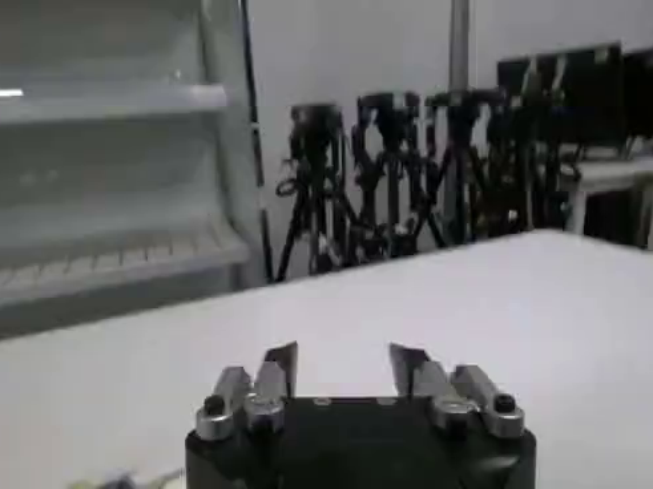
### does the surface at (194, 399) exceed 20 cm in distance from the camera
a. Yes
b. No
a.

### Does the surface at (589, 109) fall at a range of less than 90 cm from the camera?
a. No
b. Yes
a.

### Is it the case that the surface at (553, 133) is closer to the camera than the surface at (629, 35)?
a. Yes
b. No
a.

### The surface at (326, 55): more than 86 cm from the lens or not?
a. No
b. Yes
b.

